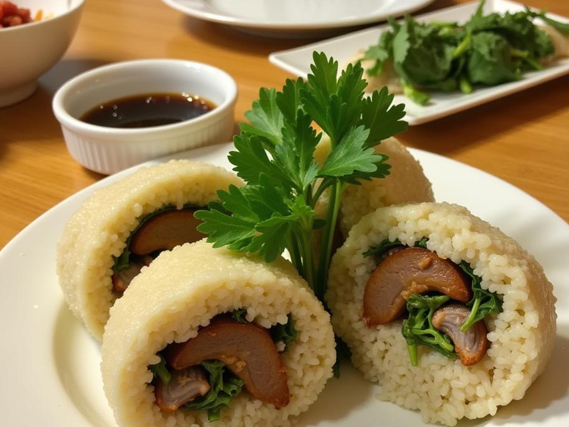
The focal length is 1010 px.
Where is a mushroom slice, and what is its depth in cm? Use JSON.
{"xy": [238, 356], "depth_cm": 41.0}
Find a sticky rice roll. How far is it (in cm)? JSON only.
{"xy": [184, 319], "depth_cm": 39.2}
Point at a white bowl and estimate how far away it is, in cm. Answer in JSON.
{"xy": [142, 139], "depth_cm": 53.7}
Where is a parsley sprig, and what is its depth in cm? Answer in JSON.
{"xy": [296, 165], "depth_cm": 42.2}
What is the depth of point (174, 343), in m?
0.40
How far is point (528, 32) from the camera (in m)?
0.65
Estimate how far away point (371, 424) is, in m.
0.42
